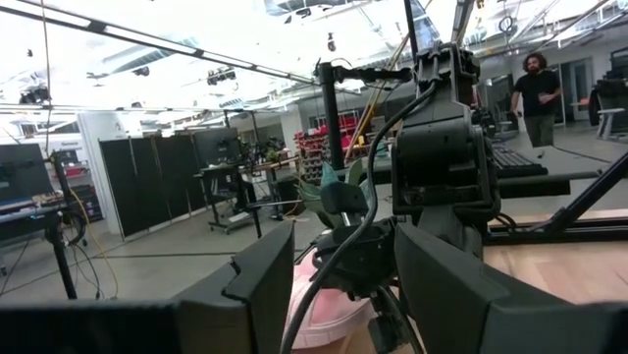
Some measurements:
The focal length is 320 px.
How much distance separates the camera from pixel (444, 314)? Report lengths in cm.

7.2 centimetres

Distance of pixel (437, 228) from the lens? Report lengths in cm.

23.5 centimetres

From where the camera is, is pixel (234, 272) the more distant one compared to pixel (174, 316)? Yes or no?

yes

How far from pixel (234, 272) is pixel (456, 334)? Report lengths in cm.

5.0 centimetres

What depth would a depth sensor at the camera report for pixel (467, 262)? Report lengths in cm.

7.4 centimetres

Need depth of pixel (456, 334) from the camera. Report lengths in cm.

6.8 centimetres

